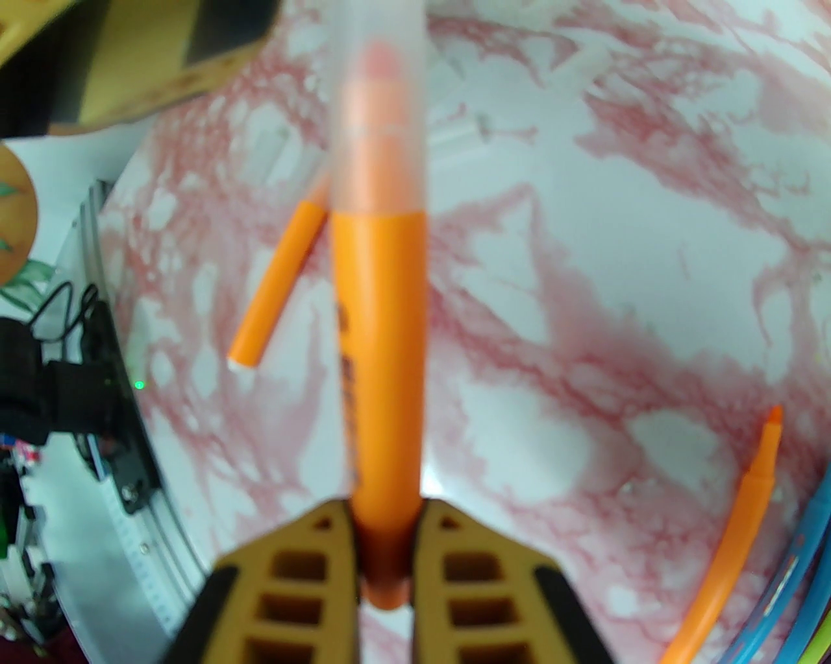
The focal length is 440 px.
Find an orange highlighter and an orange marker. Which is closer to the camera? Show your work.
Orange highlighter: pixel (376, 146), depth: about 5.6 cm
Orange marker: pixel (255, 331), depth: about 21.8 cm
Compare the depths: 5.6 < 21.8
Answer: orange highlighter
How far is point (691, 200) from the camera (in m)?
0.135
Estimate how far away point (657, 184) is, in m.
0.143
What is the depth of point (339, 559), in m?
0.066
